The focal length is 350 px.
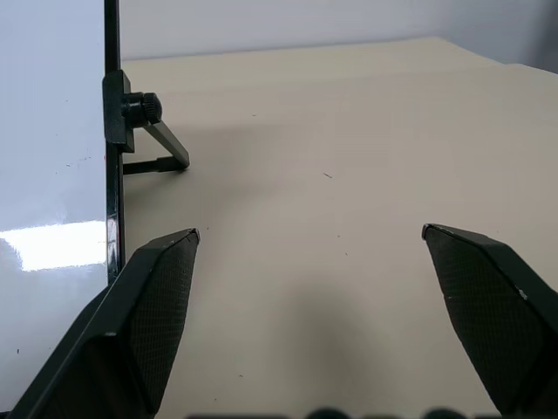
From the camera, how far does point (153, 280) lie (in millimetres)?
69

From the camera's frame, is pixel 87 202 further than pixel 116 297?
Yes

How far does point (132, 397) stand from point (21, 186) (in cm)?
11.1

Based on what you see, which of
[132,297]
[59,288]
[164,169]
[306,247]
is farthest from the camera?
[164,169]

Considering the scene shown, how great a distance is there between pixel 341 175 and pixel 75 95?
0.161m

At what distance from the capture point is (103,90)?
0.451 ft

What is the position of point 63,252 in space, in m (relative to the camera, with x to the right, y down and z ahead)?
(-0.077, 0.016, 0.125)

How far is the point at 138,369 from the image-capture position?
6.2 centimetres

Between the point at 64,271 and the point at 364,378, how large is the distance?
116mm

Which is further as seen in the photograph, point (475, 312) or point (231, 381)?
point (231, 381)

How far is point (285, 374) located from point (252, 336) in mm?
20

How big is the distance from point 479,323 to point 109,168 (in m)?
0.130

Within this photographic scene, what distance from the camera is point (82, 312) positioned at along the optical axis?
0.064m

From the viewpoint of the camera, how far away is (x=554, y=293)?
6.4 centimetres

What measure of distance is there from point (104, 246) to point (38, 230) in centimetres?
2.7

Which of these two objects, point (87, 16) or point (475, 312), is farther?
point (87, 16)

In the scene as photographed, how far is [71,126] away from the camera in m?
0.145

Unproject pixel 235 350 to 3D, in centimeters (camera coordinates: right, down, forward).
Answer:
(-1.5, 5.6, 13.7)

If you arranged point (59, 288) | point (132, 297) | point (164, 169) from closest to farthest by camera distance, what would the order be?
point (132, 297) < point (59, 288) < point (164, 169)

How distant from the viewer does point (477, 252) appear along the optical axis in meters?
0.077

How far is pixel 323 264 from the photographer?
0.561 ft

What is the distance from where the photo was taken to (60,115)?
0.480 feet

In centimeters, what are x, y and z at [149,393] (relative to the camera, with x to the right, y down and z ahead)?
(-2.4, 3.6, 6.6)
